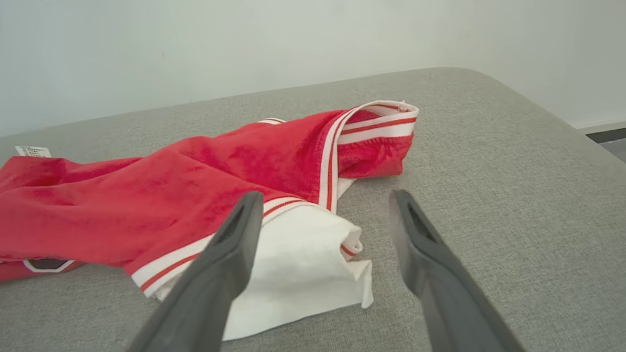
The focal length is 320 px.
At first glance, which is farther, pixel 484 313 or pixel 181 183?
pixel 181 183

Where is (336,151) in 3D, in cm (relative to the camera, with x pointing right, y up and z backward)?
(1.8, 1.8, -23.6)

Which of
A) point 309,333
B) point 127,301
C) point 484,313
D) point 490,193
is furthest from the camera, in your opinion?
point 490,193

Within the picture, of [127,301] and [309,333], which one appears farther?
[127,301]

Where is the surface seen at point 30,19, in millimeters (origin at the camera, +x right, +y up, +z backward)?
(-448, 250, -531)

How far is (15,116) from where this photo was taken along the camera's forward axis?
0.607 m

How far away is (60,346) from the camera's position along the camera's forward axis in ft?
0.625

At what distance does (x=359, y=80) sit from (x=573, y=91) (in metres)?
0.572

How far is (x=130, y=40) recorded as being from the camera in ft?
1.848

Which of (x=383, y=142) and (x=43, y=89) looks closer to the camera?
(x=383, y=142)

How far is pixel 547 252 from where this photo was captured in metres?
0.198

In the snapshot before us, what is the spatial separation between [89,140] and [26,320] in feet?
0.767

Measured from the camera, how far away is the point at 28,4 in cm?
52.1

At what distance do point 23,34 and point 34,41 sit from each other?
0.017 metres

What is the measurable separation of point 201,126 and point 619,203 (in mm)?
404

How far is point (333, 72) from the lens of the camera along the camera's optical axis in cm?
61.9

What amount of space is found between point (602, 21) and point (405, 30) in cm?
41.8

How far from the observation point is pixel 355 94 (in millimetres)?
412

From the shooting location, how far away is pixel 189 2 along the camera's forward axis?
54.2cm

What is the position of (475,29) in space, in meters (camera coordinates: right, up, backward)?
(0.311, 0.281, -0.596)

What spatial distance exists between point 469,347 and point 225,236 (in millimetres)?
67

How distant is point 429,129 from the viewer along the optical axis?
1.062 feet

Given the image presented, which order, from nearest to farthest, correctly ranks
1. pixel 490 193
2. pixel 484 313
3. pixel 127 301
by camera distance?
pixel 484 313, pixel 127 301, pixel 490 193
